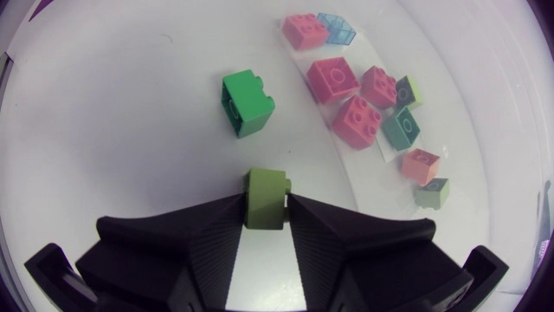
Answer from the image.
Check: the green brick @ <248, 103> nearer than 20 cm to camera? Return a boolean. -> true
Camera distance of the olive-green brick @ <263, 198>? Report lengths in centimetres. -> 9.5 cm
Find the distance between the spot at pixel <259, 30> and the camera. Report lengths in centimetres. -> 16.7 cm
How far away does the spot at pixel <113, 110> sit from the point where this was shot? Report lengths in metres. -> 0.115 m
